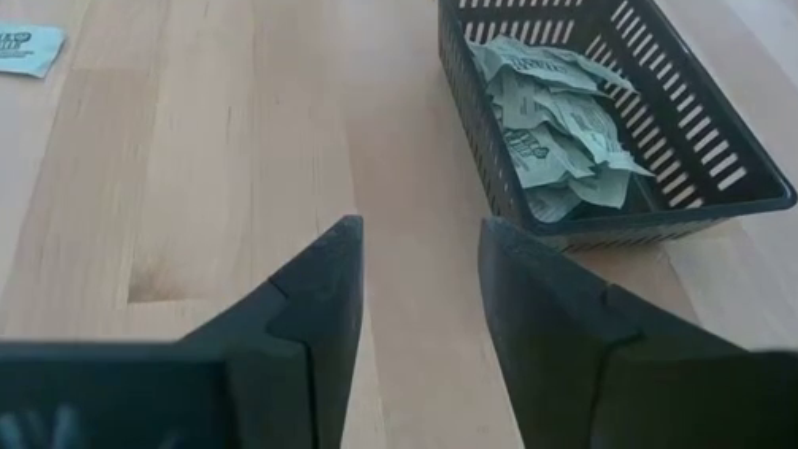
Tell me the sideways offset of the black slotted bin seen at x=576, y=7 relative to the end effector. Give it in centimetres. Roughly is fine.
Probably 10 cm to the right.
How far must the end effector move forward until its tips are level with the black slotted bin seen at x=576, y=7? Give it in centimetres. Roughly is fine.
About 21 cm, forward only.
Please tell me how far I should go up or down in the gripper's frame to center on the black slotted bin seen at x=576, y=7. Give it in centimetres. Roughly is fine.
It's 4 cm up in the gripper's frame.
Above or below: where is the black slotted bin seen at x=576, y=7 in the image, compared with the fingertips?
The black slotted bin seen at x=576, y=7 appears above the fingertips in the image.
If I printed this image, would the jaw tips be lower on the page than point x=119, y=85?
Yes.
